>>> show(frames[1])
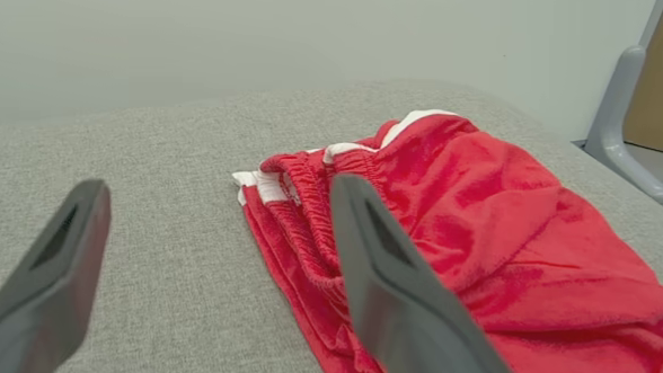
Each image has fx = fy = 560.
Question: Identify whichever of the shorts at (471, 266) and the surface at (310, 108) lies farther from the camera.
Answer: surface at (310, 108)

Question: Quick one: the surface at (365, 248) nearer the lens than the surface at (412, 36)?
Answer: Yep.

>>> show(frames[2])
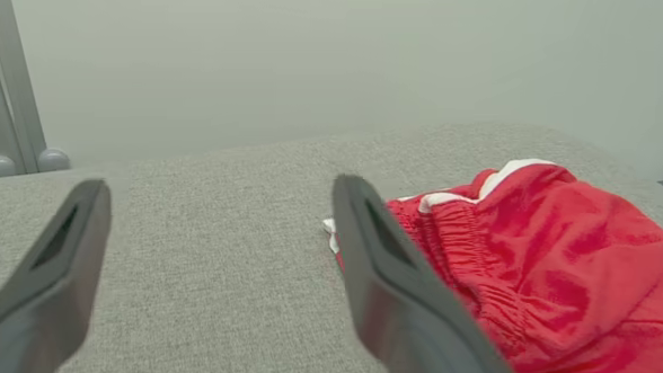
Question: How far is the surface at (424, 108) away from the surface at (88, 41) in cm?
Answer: 44.6

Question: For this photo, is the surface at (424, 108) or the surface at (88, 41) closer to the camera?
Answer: surface at (88, 41)

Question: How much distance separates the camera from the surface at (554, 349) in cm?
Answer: 23.2

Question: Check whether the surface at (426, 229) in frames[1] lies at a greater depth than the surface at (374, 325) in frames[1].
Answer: Yep.

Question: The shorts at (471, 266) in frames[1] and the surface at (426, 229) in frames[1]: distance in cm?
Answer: 2.9

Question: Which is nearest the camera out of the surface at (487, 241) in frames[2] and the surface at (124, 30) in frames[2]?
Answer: surface at (487, 241) in frames[2]

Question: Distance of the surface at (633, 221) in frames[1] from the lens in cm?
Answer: 37.1

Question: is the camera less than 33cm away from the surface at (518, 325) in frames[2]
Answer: Yep.

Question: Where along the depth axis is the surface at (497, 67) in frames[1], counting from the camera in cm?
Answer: 85.8

